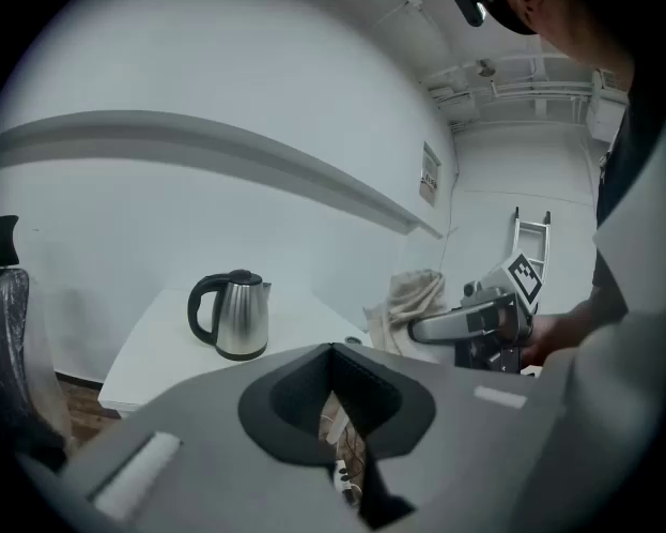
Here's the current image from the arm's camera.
Prompt: Guess how far the surface at x=380, y=208 is from the lens. I need it in cm.
Response: 114.9

Prompt: Does the surface at x=321, y=161 or the kettle sit farther from the camera? Write 'can't see it' for anything that's not in the picture.
Response: surface at x=321, y=161

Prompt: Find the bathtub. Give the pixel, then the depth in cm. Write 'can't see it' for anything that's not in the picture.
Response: can't see it

